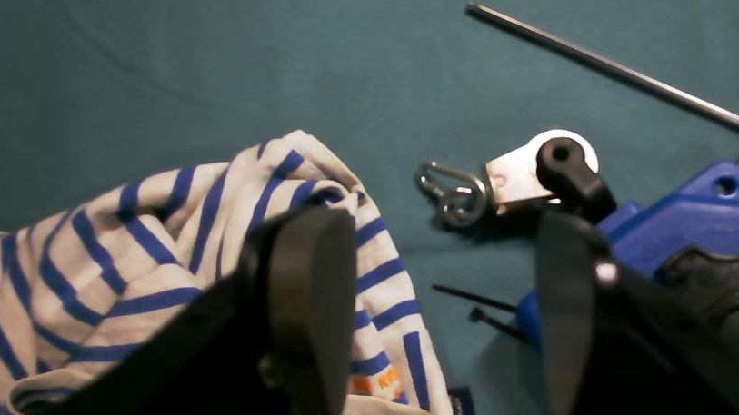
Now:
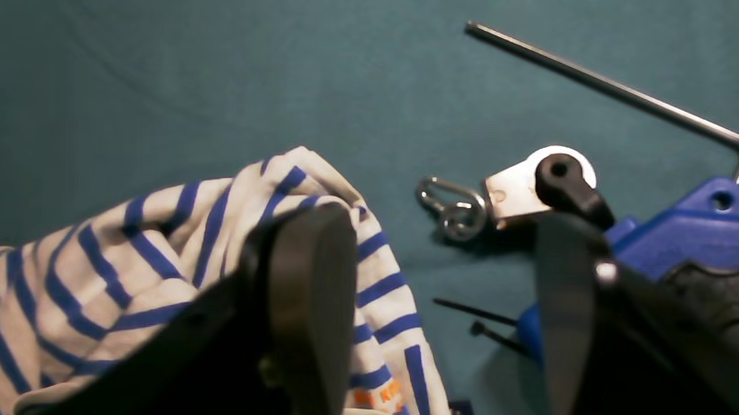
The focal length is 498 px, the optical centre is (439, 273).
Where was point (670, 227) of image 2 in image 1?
[673, 212]
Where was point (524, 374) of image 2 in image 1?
[523, 361]
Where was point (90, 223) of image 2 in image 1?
[84, 208]
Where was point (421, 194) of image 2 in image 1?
[420, 179]
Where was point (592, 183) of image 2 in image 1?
[594, 168]
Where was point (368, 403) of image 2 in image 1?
[367, 390]
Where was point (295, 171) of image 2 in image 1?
[293, 155]
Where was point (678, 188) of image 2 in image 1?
[682, 172]
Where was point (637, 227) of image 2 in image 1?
[640, 212]
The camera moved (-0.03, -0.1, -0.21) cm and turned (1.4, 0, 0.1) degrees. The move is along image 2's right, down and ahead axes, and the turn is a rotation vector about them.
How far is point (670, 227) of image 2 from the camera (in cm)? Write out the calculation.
Same point in image 1: (673, 212)
Lens distortion: small
With the camera's turn undone = (673, 212) rotated by (-1.4, 0, -0.1) degrees = (672, 224)
Shift in y = 224 - 227 = -3 px, too small to triangulate
Estimated depth ≈ 17.3 cm
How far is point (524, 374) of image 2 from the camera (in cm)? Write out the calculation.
Same point in image 1: (523, 361)
Lens distortion: small
With the camera's turn undone = (523, 361) rotated by (-1.4, 0, -0.1) degrees = (524, 373)
Shift in y = 373 - 374 = -1 px, too small to triangulate
Estimated depth ≈ 20.6 cm
